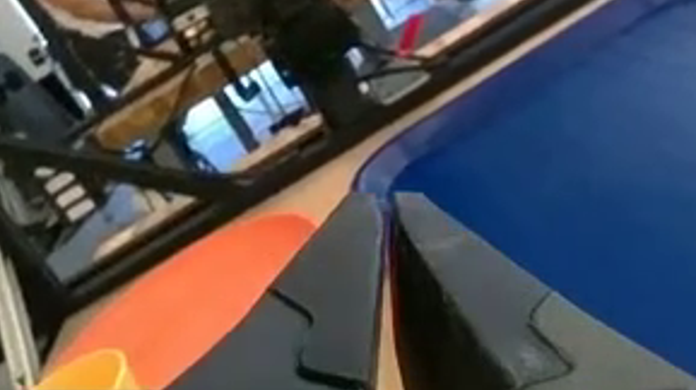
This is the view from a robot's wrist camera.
Seen from the camera, the spot at pixel column 287, row 379 lies at a depth of 61 mm.
From where the picture was taken, the spot at pixel column 413, row 340 is about 90 mm away.
The estimated distance from the spot at pixel column 111, row 292 to the spot at pixel column 413, row 340 is 801 mm.
A straight line from the spot at pixel column 128, row 239 to the spot at pixel column 268, row 352 would be 870 mm long.
The spot at pixel column 268, row 352 lies at roughly 65 mm from the camera.
Seen from the camera, the spot at pixel column 128, row 239 lies at a depth of 899 mm.
The estimated distance from the spot at pixel column 516, row 210 to the spot at pixel column 97, row 369 is 276 mm.
From the lens, the spot at pixel column 111, row 292 is about 843 mm away.
